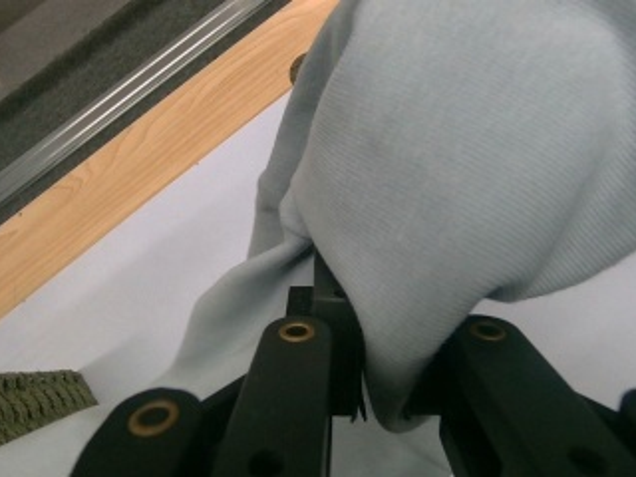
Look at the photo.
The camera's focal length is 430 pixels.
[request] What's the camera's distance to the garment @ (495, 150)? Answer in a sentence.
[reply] Looking through the camera, the garment @ (495, 150) is about 6.6 cm away.
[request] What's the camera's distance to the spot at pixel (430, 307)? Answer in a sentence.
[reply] Looking through the camera, the spot at pixel (430, 307) is about 7.2 cm away.
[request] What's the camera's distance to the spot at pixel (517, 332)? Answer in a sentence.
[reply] Looking through the camera, the spot at pixel (517, 332) is about 7.4 cm away.
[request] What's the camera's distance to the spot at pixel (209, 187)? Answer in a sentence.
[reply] Looking through the camera, the spot at pixel (209, 187) is about 38.9 cm away.
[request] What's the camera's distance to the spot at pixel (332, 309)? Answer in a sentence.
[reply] Looking through the camera, the spot at pixel (332, 309) is about 8.3 cm away.
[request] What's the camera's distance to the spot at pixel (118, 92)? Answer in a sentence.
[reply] Looking through the camera, the spot at pixel (118, 92) is about 111.6 cm away.
